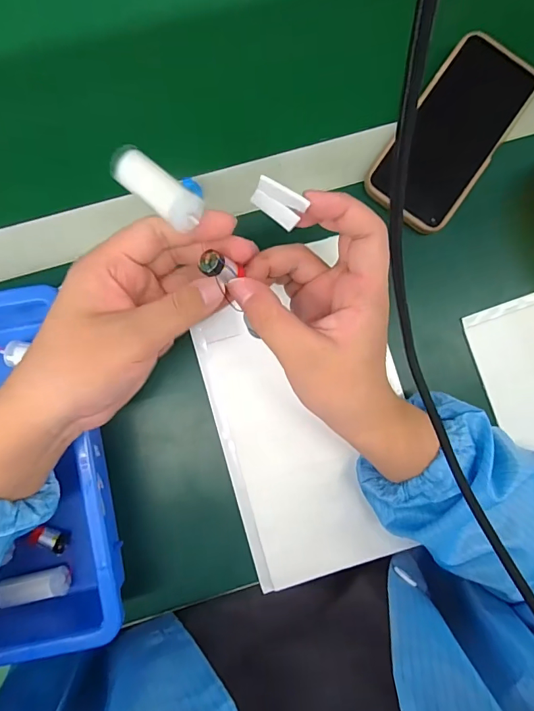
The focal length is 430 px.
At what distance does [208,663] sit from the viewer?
0.889ft

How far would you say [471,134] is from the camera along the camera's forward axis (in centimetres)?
38.1

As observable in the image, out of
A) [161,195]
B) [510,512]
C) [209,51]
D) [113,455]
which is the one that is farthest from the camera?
[209,51]

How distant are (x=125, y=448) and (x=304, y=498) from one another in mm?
153

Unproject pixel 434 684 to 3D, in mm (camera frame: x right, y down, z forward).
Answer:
(91, 180, 230)

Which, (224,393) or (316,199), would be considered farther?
(224,393)

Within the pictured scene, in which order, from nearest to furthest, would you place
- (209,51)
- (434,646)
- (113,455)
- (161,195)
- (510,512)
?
(161,195), (434,646), (510,512), (113,455), (209,51)

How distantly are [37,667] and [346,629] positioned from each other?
24.9 centimetres

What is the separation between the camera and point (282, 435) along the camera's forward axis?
1.170ft

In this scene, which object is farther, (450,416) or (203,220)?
(450,416)

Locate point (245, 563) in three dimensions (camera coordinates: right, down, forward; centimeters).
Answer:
(-1.8, 17.2, 34.9)

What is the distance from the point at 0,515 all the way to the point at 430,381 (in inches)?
12.76

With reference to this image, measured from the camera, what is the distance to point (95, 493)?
0.937 feet

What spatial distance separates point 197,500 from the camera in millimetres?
353

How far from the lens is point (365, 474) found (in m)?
0.323

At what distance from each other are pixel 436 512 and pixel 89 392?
0.786 ft

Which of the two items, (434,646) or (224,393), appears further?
(224,393)

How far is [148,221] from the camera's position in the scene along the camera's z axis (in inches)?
9.51

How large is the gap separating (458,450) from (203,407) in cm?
19.1

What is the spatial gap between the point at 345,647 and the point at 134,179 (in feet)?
1.006

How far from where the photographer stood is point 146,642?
12.12 inches

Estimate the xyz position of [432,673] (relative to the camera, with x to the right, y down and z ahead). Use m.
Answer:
(0.092, 0.179, 0.236)

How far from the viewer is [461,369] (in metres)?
0.366
